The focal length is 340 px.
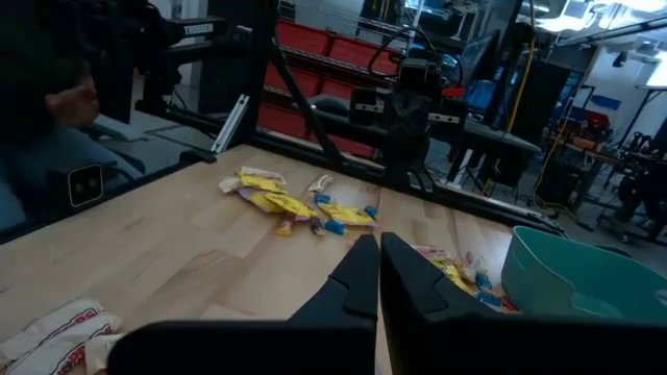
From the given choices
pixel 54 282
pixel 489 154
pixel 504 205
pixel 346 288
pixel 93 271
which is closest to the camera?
pixel 346 288

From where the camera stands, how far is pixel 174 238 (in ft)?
1.259

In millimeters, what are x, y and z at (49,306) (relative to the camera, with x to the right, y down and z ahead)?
(-223, 91, 260)

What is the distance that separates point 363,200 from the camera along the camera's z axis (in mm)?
644

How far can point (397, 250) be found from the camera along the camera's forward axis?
91mm

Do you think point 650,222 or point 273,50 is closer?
point 273,50

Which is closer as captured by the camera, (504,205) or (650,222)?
(504,205)

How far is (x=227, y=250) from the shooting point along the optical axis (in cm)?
38.9

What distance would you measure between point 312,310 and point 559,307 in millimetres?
414

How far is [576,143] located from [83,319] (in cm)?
524.1

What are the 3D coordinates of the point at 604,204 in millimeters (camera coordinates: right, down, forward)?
(3524, 201, 4421)

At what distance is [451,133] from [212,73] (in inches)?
142.62

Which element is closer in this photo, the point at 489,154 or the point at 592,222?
the point at 489,154

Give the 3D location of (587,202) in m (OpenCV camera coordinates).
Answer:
(3.412, 0.180, 4.587)

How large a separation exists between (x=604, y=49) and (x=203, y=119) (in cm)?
540.3

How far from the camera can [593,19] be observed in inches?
169.29

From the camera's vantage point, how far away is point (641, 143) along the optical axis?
12.955 ft

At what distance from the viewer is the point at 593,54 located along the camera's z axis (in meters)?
4.463

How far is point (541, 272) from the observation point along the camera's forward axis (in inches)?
15.34

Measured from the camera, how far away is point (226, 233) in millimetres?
421

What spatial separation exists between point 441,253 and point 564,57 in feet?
17.985

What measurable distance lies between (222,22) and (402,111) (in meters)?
0.650

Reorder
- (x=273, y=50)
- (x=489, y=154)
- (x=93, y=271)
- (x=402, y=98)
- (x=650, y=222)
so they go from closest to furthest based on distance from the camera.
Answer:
(x=93, y=271), (x=402, y=98), (x=273, y=50), (x=489, y=154), (x=650, y=222)
